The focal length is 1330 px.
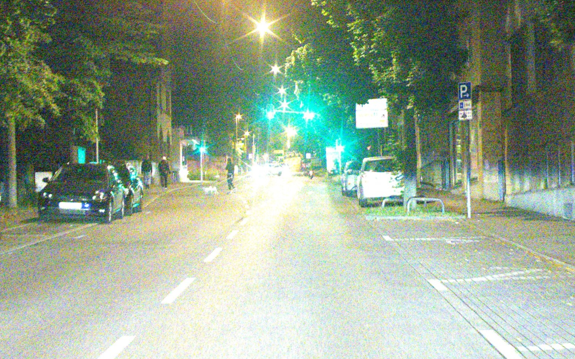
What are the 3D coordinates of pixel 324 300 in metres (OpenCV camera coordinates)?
(0.40, 1.28, 14.20)

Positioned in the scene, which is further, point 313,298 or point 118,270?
point 118,270

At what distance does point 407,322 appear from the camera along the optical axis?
12.3m

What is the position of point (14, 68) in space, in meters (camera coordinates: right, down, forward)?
(-5.27, -2.14, 25.80)

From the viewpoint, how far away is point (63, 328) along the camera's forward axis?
11961 millimetres

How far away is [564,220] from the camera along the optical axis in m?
27.1

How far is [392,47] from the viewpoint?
31.7m

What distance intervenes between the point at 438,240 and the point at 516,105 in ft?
47.3

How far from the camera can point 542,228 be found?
25105 mm

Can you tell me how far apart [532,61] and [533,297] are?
827 inches

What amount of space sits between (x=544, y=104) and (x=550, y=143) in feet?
3.74

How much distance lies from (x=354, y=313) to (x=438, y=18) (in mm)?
22217

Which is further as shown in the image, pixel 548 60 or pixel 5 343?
pixel 548 60

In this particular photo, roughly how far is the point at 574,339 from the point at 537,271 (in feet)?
20.1

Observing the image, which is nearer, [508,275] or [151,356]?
[151,356]

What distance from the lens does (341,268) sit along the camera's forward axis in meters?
18.4

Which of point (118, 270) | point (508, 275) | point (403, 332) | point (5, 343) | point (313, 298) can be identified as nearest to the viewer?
point (5, 343)

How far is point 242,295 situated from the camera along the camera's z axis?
1466 cm

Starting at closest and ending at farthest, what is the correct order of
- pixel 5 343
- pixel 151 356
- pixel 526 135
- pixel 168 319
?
pixel 151 356
pixel 5 343
pixel 168 319
pixel 526 135

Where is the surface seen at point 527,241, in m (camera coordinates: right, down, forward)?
(4.03, 1.03, 22.27)

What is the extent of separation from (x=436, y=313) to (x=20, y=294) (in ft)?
16.0

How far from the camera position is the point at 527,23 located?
3567cm

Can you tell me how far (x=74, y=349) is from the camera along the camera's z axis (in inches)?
418
